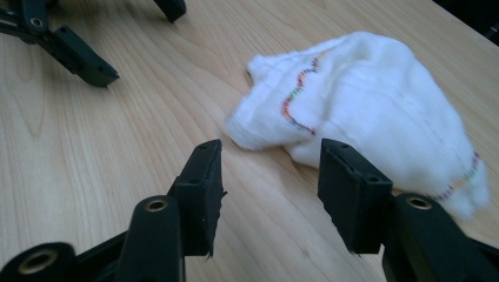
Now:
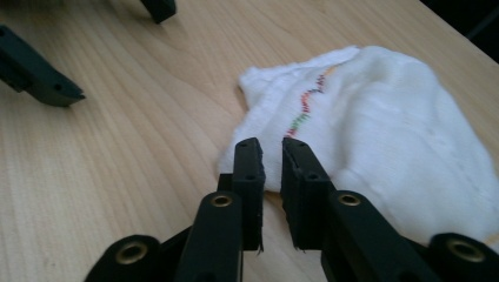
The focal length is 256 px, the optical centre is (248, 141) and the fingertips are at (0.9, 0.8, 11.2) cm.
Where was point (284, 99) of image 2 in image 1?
[283, 78]
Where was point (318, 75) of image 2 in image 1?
[312, 58]
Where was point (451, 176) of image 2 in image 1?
[417, 129]
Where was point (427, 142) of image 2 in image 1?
[398, 103]
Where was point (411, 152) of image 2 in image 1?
[382, 109]
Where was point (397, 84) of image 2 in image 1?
[377, 60]
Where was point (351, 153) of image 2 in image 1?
[332, 110]
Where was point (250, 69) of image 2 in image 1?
[256, 57]
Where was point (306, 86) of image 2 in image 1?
[302, 67]
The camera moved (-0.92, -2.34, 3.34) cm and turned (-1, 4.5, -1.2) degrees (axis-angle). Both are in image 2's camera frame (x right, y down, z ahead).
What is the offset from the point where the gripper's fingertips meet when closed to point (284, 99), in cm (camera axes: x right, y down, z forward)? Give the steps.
In image 1: (283, 78)
Lens distortion: small
Corrected for the turn = (283, 78) rotated by (1, -4.5, 1.2) degrees = (264, 74)
Parallax in y = 74 - 99 = -25 px
Pixels from centre = 74 - 141 = -67 px
Depth = (focal length · move down - pixels from centre · move ahead) / parallax = (256 · (-2.34) - (-67) · 3.34) / (-25) = (-599.04 - (-223.78)) / (-25) = -375.26 / (-25) = 15.0 cm
Right of the camera = (x - centre x) · depth / focal length = (284 - 248) · 15.0 / 256 = 2.1 cm
Down from the camera = (y - centre y) · depth / focal length = (99 - 141) · 15.0 / 256 = -2.5 cm
Offset = (right, down, depth) - fingertips = (2.1, -2.5, 15.0) - (0.9, 0.8, 11.2) = (1.2, -3.3, 3.8) cm
Is that point where the fingertips would close? no
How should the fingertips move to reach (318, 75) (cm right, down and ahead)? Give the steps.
In image 1: (312, 58)
Lens distortion: small
Corrected for the turn = (312, 58) rotated by (1, -4.5, 1.2) degrees = (293, 56)
Parallax in x = 293 - 318 = -25 px
Pixels from centre = 293 - 248 = 45 px
Depth = (focal length · move right - pixels from centre · move ahead) / parallax = (256 · (-0.92) - 45 · 3.34) / (-25) = (-235.52 - 150.3) / (-25) = -385.82 / (-25) = 15.4 cm
Right of the camera = (x - centre x) · depth / focal length = (318 - 248) · 15.4 / 256 = 4.2 cm
Down from the camera = (y - centre y) · depth / focal length = (75 - 141) · 15.4 / 256 = -4.0 cm
Offset = (right, down, depth) - fingertips = (4.2, -4.0, 15.4) - (0.9, 0.8, 11.2) = (3.3, -4.8, 4.2) cm
Is that point where the fingertips would close? no
